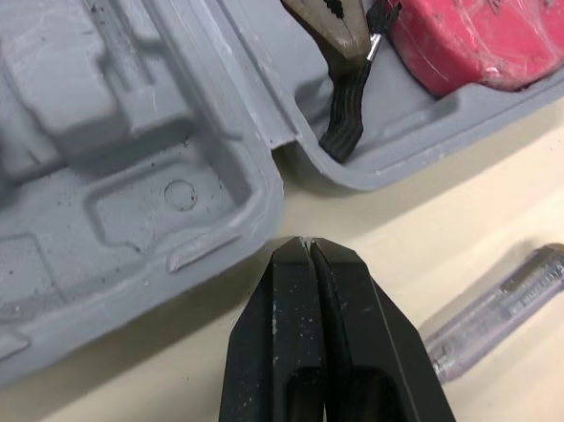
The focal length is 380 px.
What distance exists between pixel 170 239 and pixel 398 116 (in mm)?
77

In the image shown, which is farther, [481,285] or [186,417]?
[481,285]

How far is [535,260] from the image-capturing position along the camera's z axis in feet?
0.38

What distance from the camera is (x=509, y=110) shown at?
10.7 centimetres

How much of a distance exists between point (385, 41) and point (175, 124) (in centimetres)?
7.3

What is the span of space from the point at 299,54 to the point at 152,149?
1.73 inches

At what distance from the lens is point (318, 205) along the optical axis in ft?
0.34

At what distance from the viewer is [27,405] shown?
0.244 feet

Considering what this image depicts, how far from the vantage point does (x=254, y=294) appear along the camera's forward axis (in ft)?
0.25

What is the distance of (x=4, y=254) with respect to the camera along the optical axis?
0.08 metres

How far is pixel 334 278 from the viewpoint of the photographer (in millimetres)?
75

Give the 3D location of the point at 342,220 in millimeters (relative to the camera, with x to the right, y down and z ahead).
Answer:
(17, 3, 106)

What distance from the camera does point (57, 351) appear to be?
0.217ft

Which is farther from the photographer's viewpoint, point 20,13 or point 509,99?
point 509,99

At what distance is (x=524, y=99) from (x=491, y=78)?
14 mm

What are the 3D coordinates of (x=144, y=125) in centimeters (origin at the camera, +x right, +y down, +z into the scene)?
(-3.1, -1.9, 8.6)

